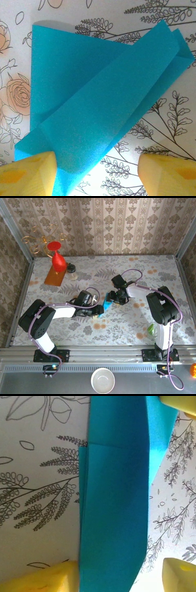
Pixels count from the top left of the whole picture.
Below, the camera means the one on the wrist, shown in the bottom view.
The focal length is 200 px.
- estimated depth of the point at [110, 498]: 96 millimetres.
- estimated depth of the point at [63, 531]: 92 millimetres.
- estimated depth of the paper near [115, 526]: 95 millimetres.
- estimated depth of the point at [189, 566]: 81 millimetres.
